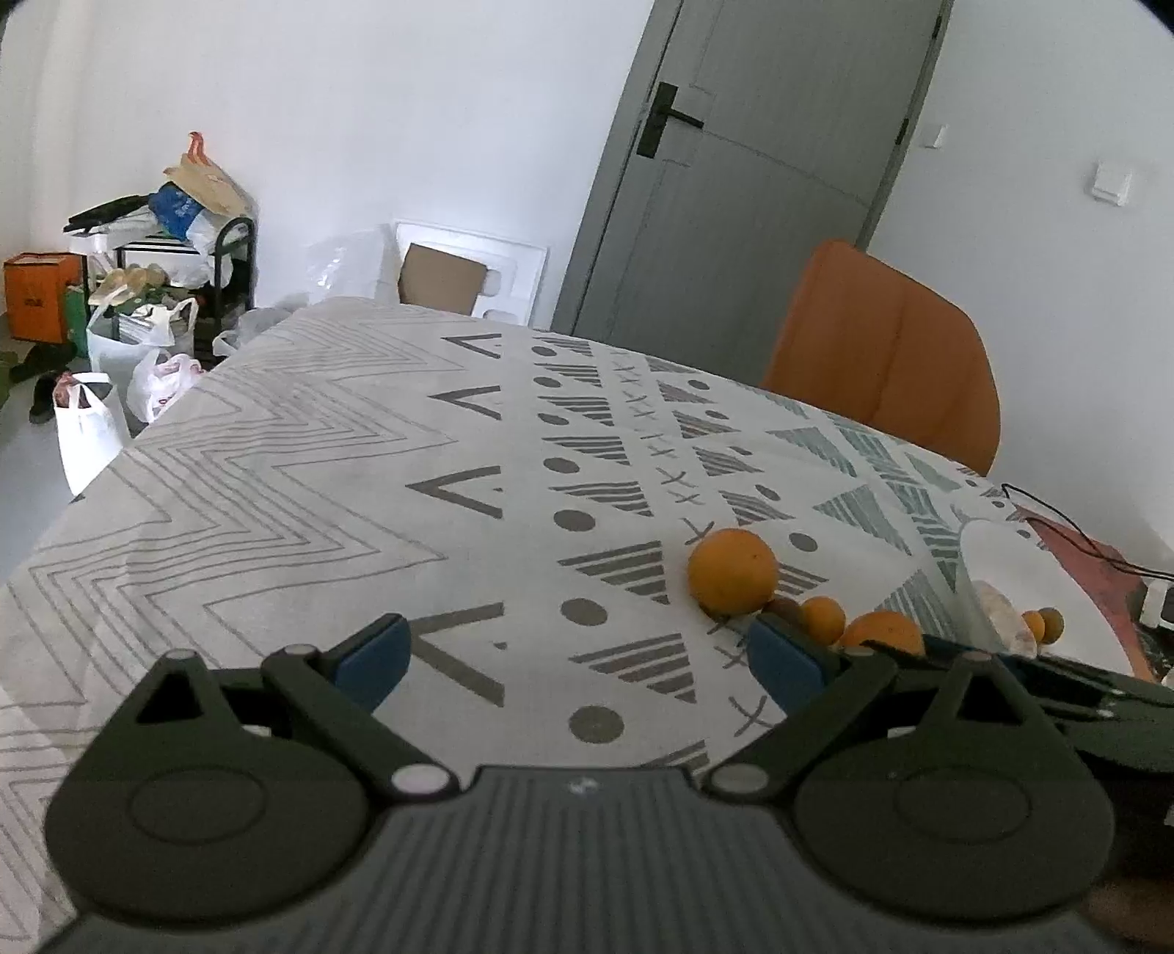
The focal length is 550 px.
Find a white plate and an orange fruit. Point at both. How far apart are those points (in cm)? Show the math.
White plate: pixel (1000, 558), depth ≈ 29.6 cm
Orange fruit: pixel (731, 564), depth ≈ 21.0 cm
Offset across the image ≈ 23.2 cm
Depth offset = 29.6 - 21.0 = 8.6 cm
Distance = √(offset across the image² + depth offset²) = √(23.2² + 8.6²) = 24.7 cm
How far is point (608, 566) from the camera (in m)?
0.22
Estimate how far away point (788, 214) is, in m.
1.39
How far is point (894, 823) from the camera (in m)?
0.05
